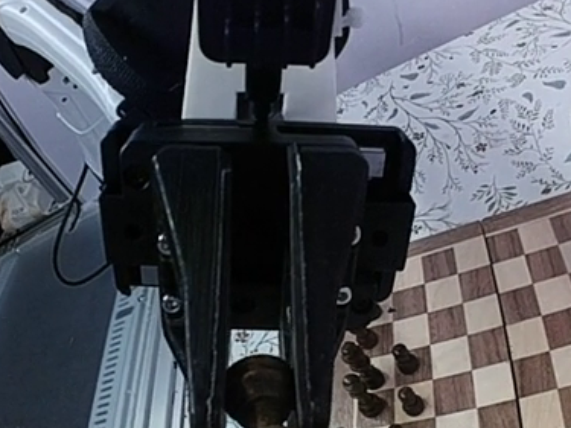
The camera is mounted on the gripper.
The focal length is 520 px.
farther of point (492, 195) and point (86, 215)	point (86, 215)
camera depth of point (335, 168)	14 cm
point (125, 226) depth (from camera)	16 cm
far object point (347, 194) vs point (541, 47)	point (541, 47)
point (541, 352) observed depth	33 cm
